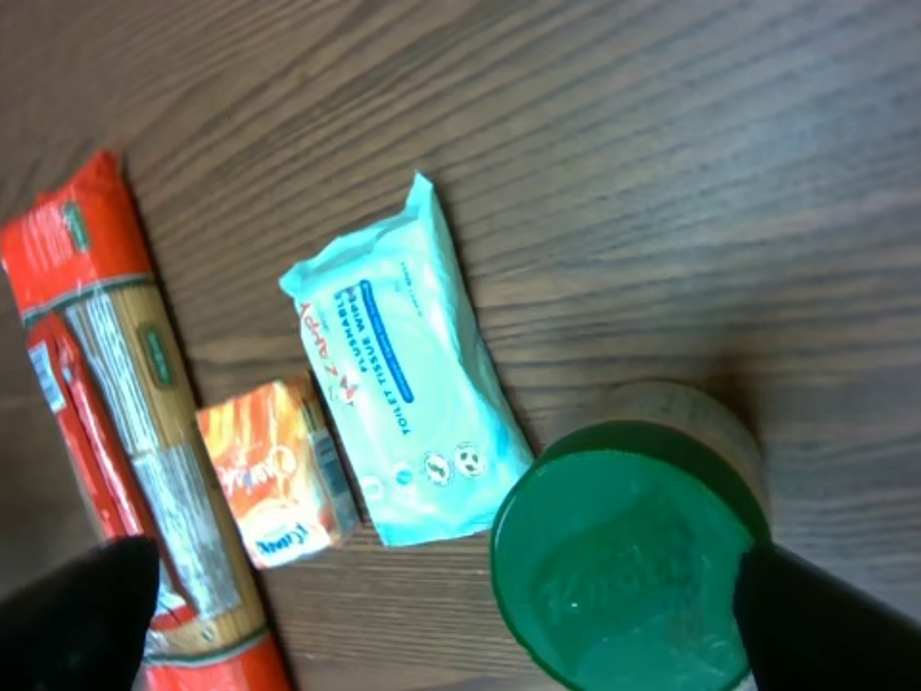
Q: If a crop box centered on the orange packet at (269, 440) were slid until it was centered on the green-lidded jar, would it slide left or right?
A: Right
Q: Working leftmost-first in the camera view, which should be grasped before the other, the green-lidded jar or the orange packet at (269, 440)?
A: The orange packet
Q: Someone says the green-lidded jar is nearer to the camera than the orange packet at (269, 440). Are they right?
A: Yes
